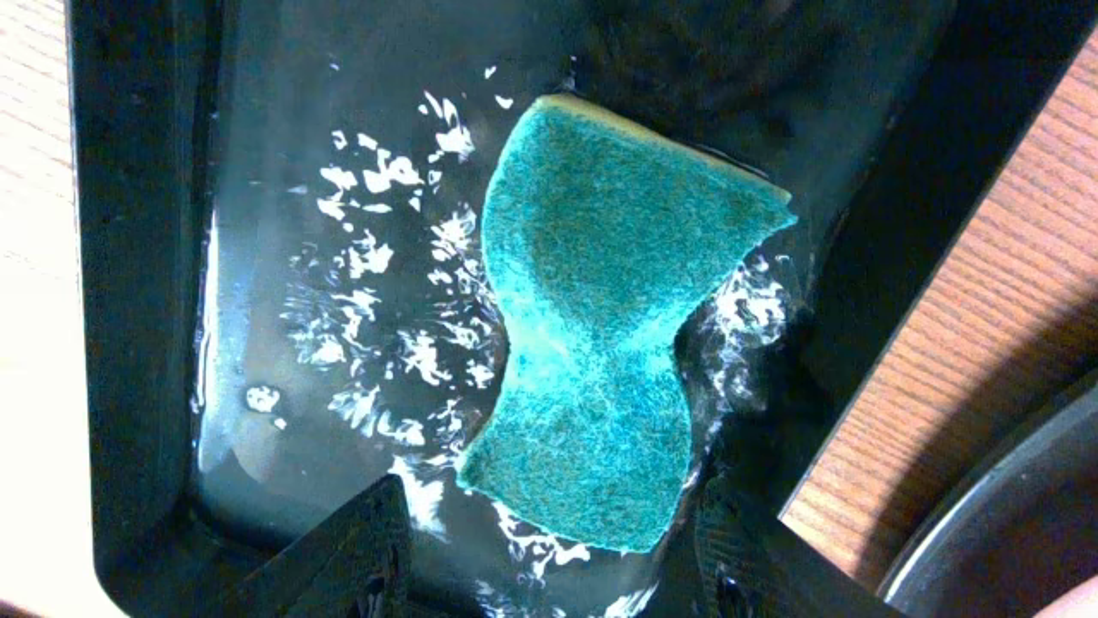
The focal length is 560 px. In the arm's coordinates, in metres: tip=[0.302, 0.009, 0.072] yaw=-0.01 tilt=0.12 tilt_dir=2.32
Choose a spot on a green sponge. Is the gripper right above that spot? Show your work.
Green sponge: pixel (627, 220)
Where the gripper would land: (566, 366)
Error right in the image ≈ 0.013 m
Error up in the image ≈ 0.039 m
Image right, in the arm's axes = (cos(yaw), sin(yaw)) = (cos(-0.01), sin(-0.01)) = (1.000, -0.010)
Image up, in the arm's axes = (-sin(yaw), cos(yaw)) = (0.010, 1.000)
Move = error right × image right + error up × image up = 0.013 × (1.000, -0.010) + 0.039 × (0.010, 1.000) = (0.013, 0.039) m
New position = tip + move = (0.302, 0.009) + (0.013, 0.039) = (0.315, 0.048) m
Distance to move = √(0.013² + 0.039²) = 0.041 m
Lined up (within 0.02 m)? 0.041 ≥ 0.02, so no
